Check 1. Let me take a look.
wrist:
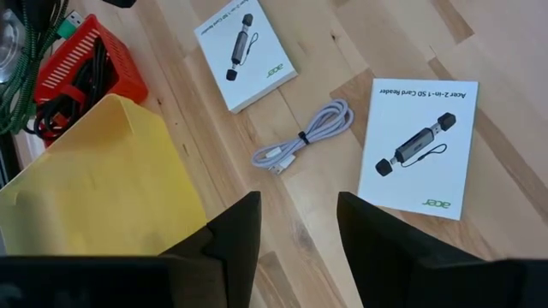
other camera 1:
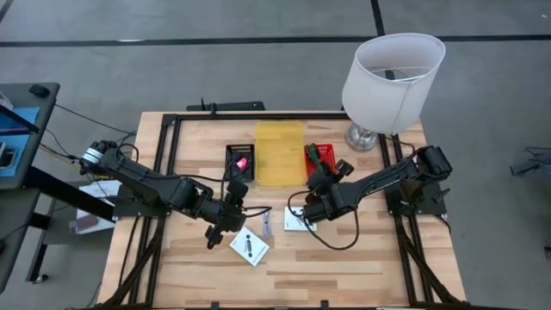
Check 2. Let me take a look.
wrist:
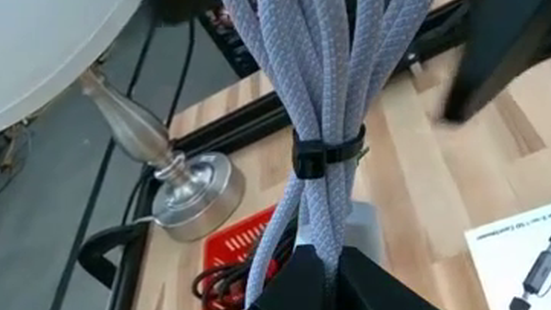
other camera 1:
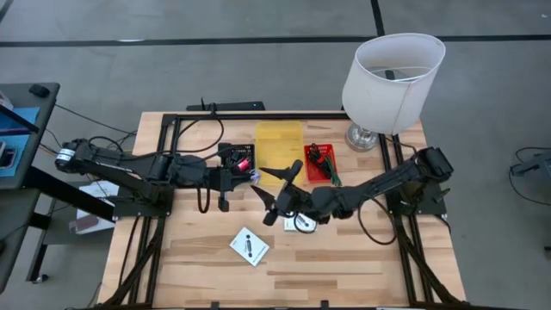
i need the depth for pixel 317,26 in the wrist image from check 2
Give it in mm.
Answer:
85
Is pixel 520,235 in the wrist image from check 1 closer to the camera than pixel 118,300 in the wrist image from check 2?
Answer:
yes
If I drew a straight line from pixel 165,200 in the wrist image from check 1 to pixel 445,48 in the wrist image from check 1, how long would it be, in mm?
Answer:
347
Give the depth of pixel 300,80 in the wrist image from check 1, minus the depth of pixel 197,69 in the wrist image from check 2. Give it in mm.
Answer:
-2727
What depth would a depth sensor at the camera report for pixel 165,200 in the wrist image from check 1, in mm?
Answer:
350
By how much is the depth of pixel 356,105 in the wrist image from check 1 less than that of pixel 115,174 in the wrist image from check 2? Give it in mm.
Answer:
2639
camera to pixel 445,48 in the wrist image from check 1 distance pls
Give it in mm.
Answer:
251
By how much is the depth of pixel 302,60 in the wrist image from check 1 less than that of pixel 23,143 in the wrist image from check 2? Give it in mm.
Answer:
3918
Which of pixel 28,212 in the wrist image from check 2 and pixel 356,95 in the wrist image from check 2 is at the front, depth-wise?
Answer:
pixel 356,95 in the wrist image from check 2
